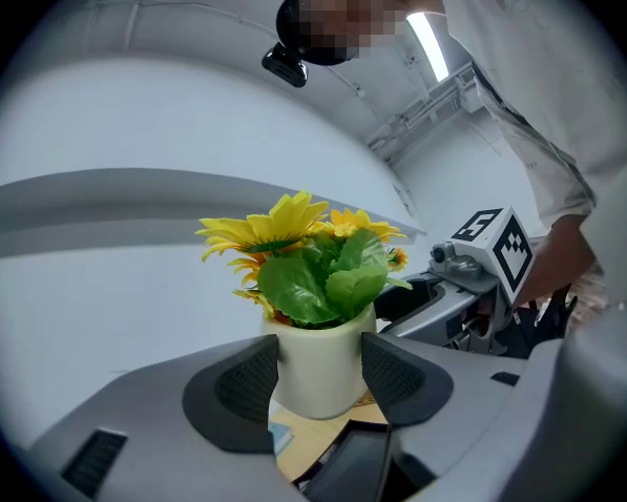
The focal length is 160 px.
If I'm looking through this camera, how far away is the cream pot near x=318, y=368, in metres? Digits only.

0.08

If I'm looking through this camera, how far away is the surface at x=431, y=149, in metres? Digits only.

2.12

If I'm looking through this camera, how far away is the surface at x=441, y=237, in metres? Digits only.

2.10

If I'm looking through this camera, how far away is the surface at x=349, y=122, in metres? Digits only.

1.77

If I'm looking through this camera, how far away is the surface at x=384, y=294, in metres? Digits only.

0.18

